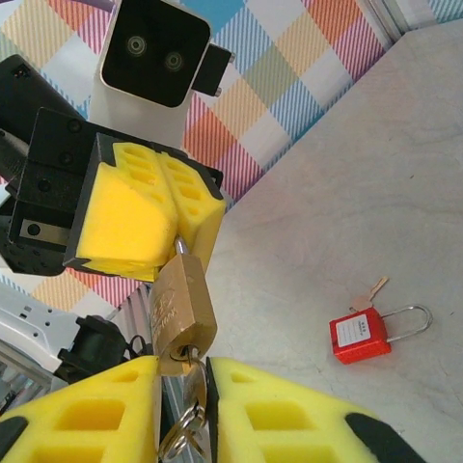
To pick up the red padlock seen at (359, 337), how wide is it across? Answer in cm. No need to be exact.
approximately 4cm
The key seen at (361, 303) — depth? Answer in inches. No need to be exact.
approximately 15in
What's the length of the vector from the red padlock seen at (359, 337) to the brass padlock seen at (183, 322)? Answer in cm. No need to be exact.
approximately 30cm
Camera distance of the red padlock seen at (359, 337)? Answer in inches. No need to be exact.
approximately 13in
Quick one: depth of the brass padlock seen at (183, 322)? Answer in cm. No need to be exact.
approximately 9cm
